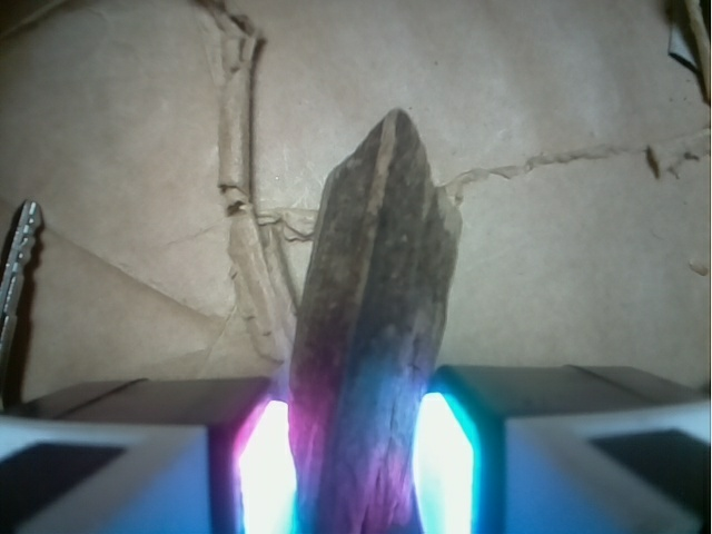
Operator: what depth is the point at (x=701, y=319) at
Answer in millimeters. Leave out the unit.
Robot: 66
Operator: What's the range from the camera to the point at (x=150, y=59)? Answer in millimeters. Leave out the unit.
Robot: 70
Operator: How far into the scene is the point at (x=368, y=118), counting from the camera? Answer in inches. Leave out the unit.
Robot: 2.8
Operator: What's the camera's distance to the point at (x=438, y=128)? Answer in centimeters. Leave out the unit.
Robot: 7.0
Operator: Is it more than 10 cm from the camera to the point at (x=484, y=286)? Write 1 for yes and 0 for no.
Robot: 0
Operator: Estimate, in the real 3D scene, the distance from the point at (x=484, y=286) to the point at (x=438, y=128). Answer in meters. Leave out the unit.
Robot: 0.032
